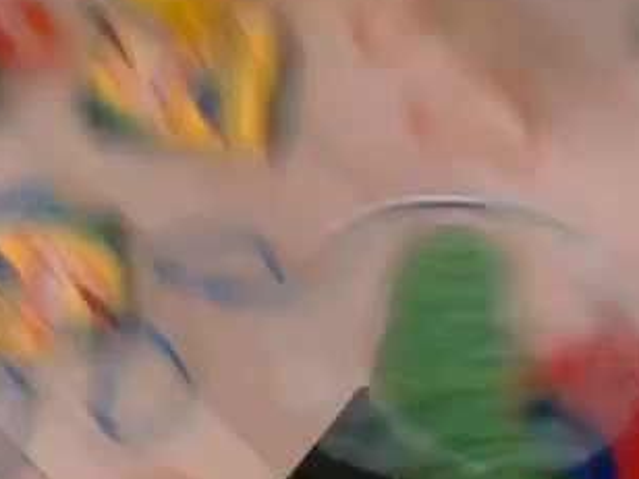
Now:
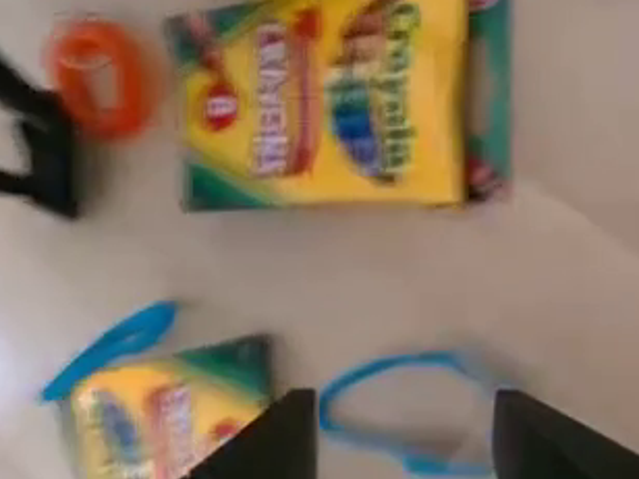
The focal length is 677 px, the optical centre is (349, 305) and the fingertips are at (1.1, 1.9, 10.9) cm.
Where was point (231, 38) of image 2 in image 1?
[136, 37]
